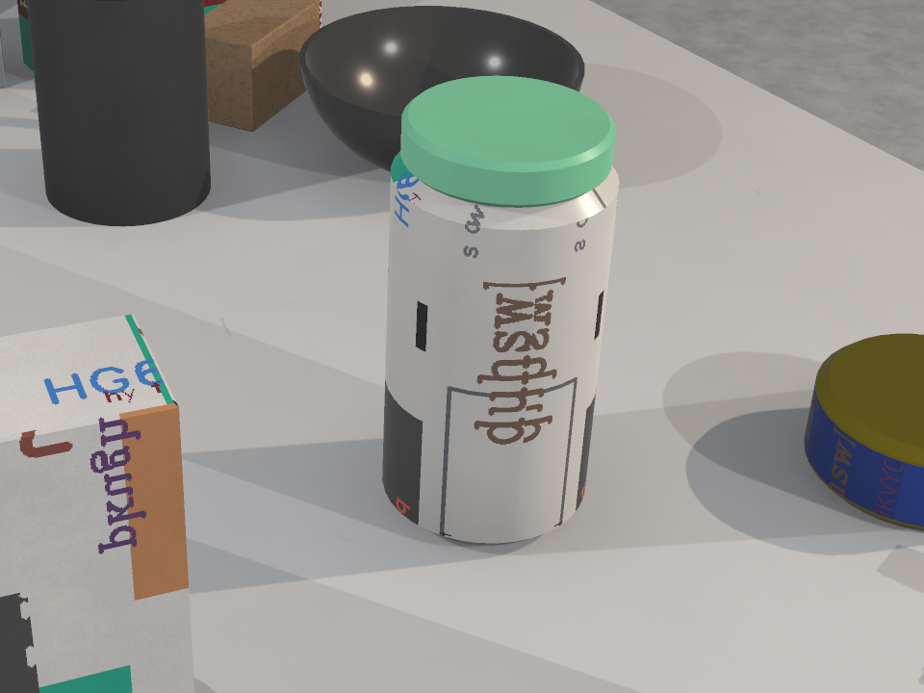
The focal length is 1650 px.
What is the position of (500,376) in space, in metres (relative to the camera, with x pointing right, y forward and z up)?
(0.012, 0.526, -0.010)

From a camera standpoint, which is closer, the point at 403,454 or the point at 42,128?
the point at 403,454

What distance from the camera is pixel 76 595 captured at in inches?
14.21

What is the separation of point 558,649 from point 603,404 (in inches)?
5.52

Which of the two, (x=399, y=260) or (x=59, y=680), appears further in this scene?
(x=399, y=260)

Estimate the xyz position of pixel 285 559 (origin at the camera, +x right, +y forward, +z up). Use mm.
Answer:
(-60, 560, -72)

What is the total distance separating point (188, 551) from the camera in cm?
56.1

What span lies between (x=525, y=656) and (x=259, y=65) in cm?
39.6

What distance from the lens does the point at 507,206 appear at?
49.7 cm

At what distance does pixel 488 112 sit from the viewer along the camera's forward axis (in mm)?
519

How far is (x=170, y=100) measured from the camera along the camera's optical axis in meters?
0.724

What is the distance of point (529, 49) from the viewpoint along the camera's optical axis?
84.1 cm

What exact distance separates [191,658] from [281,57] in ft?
1.659

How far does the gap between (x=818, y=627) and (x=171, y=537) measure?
0.857ft

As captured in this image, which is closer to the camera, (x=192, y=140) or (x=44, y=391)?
(x=44, y=391)

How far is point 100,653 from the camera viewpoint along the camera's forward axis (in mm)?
373

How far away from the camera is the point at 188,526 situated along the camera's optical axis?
0.573 meters
